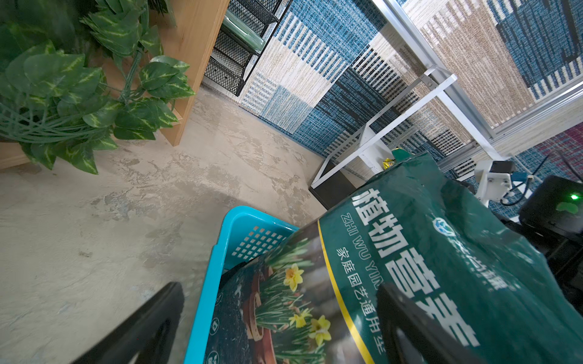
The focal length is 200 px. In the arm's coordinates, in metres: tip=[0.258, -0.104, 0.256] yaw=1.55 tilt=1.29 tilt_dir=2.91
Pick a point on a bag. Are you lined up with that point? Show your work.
Bag: at (411, 233)
Going straight down, the gripper lands at: (190, 334)
Offset right in the picture ≈ 0.129 m
Offset up in the picture ≈ 0.062 m
Picture right, in the arm's axes = (cos(yaw), sin(yaw)) = (cos(1.55), sin(1.55)) = (0.021, 1.000)
Picture up, in the arm's axes = (-sin(yaw), cos(yaw)) = (-1.000, 0.021)
Move = offset right * picture right + offset up * picture up = 0.129 * (0.021, 1.000) + 0.062 * (-1.000, 0.021) = (-0.059, 0.130) m
Target = tip + move = (0.258, -0.104) + (-0.059, 0.130) = (0.199, 0.026) m
Length of the move = sqrt((-0.059)^2 + 0.130^2) = 0.143 m
Lined up (within 0.02 m)? 0.143 >= 0.02, so no
